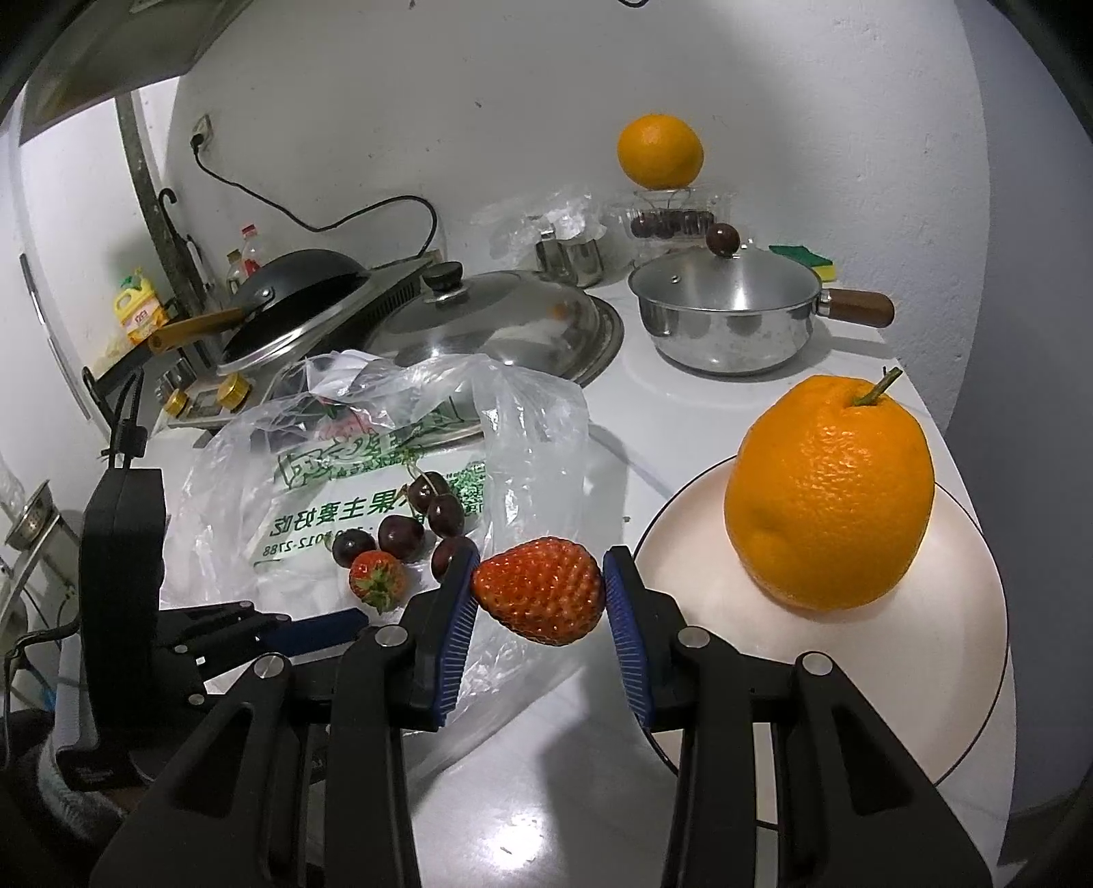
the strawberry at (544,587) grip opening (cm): 3.2
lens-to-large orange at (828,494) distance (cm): 11.1
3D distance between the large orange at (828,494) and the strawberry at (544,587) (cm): 9.4
